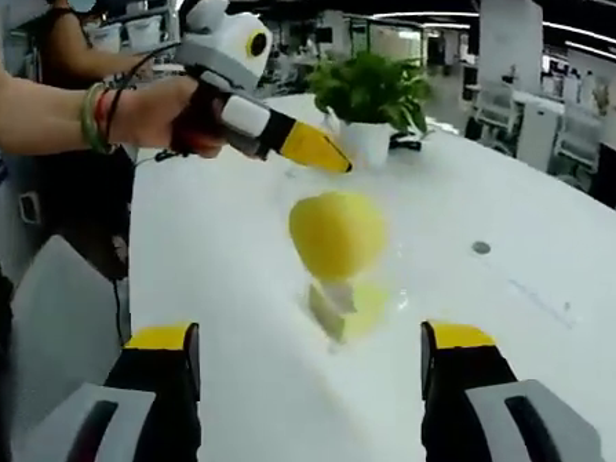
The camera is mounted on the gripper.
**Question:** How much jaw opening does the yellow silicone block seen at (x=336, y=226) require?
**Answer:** 7.5 cm

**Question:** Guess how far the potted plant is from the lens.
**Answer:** 69.0 cm

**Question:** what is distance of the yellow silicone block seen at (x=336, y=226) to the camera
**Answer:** 21.9 cm

